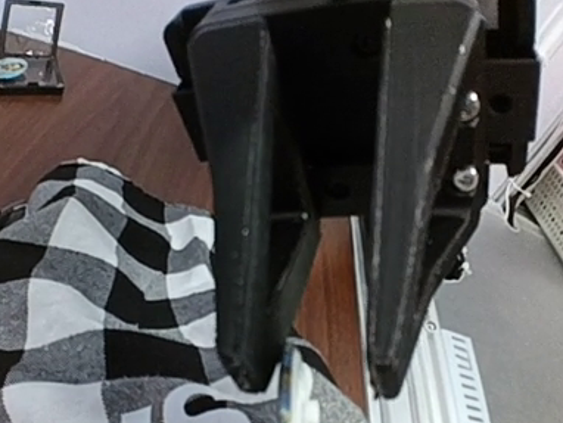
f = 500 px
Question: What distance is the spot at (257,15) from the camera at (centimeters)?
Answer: Estimated at 11.3 centimeters.

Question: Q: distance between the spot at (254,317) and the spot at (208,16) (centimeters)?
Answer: Close to 8.0 centimeters.

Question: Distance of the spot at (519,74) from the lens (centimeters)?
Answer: Roughly 11.7 centimeters.

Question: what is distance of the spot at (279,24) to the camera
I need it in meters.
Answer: The camera is 0.113 meters from the spot at (279,24).

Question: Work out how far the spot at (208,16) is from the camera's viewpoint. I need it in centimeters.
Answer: I'd estimate 12.3 centimeters.

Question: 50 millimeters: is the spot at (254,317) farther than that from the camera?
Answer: yep

